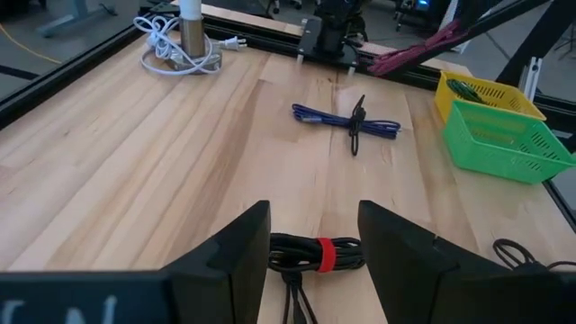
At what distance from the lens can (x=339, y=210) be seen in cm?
34.0

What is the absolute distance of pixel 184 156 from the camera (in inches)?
14.09

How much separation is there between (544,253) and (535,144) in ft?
0.636

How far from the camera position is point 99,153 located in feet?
1.107

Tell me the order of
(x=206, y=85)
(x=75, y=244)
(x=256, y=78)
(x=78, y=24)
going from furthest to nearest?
(x=78, y=24) > (x=256, y=78) > (x=206, y=85) > (x=75, y=244)

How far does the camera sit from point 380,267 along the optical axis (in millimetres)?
87

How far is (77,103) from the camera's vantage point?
392mm

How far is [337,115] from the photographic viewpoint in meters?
0.460

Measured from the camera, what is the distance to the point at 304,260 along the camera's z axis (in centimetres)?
25.4

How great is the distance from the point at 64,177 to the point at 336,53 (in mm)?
498

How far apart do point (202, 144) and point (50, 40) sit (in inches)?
99.82

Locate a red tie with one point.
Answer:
[314, 256]

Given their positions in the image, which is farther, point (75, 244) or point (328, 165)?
point (328, 165)

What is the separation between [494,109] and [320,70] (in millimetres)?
309

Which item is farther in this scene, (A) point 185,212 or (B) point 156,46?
(B) point 156,46

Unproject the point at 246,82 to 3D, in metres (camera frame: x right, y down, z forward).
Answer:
(-0.076, -0.142, 0.502)

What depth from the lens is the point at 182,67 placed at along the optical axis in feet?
1.587

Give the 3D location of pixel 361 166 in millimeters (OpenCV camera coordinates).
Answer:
(97, 2, 400)
